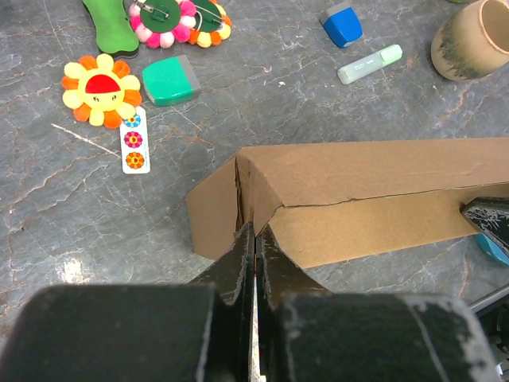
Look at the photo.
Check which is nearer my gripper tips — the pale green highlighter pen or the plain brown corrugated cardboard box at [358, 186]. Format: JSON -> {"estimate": "plain brown corrugated cardboard box"}
